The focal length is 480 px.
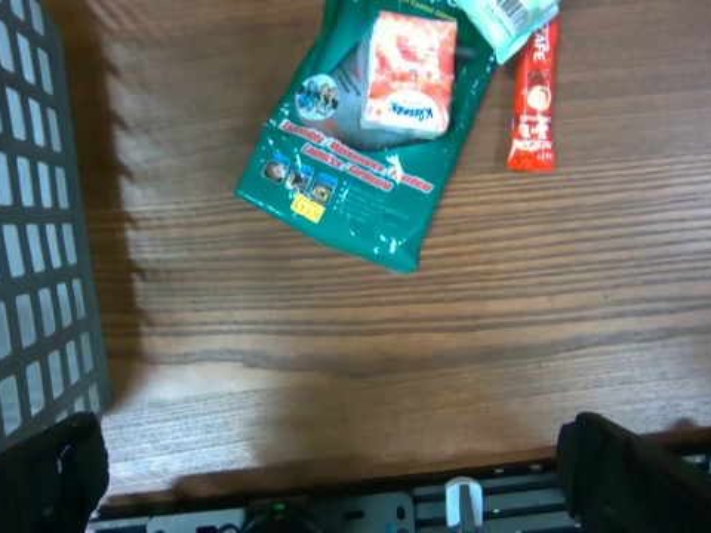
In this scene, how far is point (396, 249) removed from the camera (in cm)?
34.4

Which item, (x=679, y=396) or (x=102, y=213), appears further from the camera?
(x=679, y=396)

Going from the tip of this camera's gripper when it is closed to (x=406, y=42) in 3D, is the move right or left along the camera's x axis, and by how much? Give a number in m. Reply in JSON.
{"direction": "right", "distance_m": 0.037}

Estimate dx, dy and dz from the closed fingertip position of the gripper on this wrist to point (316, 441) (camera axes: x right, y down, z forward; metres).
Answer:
(-0.027, 0.104, 0.281)

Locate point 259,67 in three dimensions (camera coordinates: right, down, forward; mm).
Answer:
(-69, -144, 345)

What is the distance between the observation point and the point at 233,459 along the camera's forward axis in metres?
0.375

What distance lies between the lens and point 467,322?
37.0 centimetres

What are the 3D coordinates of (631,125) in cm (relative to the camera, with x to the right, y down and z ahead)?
(20.4, -10.5, 36.0)

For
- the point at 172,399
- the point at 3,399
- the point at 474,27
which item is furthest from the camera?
the point at 172,399

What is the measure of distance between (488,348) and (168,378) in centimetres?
24.8

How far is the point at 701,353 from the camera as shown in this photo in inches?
14.96

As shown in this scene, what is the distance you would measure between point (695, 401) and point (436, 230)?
248 millimetres

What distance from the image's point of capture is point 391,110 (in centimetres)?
31.0

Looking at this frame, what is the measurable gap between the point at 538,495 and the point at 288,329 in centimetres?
22.9

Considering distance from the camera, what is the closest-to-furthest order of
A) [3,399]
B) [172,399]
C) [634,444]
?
[634,444] → [3,399] → [172,399]

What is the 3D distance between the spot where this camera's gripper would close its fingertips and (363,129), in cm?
26.1

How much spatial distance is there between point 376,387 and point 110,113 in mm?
285

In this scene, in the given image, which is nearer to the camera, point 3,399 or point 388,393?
point 3,399

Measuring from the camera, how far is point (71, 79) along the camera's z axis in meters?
0.340

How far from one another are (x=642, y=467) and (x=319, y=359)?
1.002 feet

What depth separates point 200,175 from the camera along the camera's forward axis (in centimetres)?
35.1

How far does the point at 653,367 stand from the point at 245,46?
394 mm

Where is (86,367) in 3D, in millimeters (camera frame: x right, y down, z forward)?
(-177, 67, 308)

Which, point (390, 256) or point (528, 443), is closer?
point (390, 256)

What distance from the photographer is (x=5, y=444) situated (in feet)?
0.687

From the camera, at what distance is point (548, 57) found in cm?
34.1

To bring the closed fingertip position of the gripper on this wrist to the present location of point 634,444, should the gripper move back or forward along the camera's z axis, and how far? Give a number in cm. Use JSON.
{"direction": "back", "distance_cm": 1.7}
